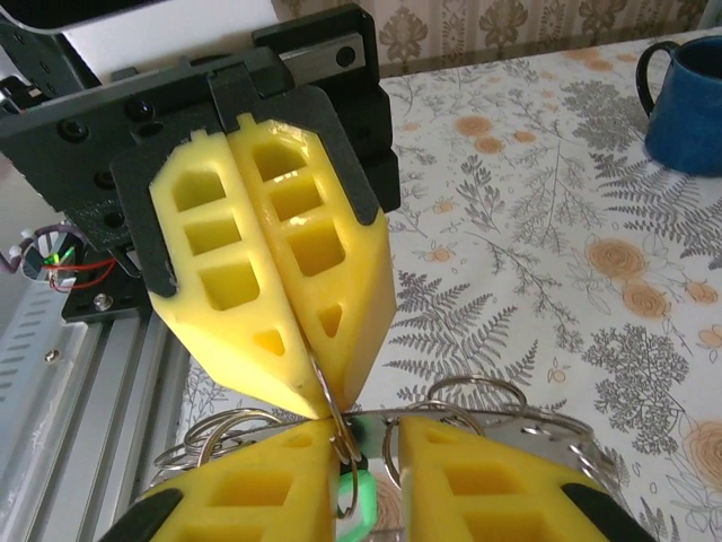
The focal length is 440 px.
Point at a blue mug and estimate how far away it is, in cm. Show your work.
Location: (683, 140)
Endpoints: (679, 44), (679, 169)
Size in pixels = 169 - 44 = 125 px
Actual size: about 10.2 cm
Depth = focal length * actual size / size in pixels = 440 * 10.2 / 125 = 35.9 cm
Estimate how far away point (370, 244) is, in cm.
9.3
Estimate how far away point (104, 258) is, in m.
0.375
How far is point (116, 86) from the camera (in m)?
0.104
